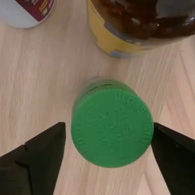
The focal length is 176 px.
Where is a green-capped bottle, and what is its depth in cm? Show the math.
Location: (111, 130)
Edges: (71, 123), (153, 123)
Size in pixels = 153 - 71 = 82 px
Actual size ≈ 4.4 cm
Distance = focal length × actual size / size in pixels = 176 × 4.4 / 82 = 9.4 cm
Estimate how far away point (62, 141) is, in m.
0.094
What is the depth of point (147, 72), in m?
0.184
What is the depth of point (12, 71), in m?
0.182
